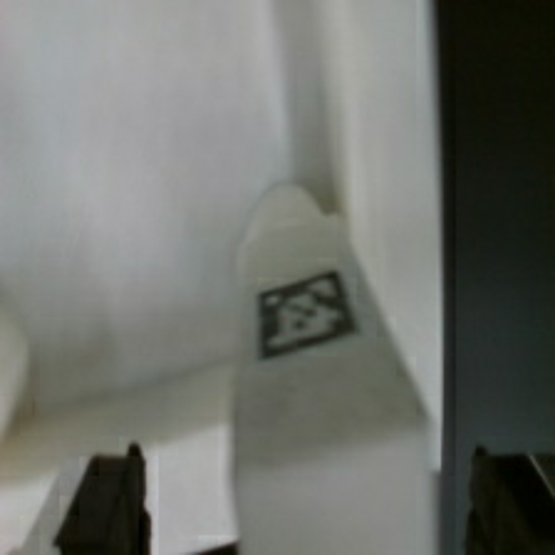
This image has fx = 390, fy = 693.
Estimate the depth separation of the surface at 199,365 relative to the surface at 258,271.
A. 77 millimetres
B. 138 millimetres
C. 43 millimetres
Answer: C
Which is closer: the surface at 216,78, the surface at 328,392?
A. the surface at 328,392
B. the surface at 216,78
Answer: A
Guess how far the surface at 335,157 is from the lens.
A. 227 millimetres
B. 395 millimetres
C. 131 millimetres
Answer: C
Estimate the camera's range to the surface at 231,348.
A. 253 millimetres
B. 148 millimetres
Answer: B
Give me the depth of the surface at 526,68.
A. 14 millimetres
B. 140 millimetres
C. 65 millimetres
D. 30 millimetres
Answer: B
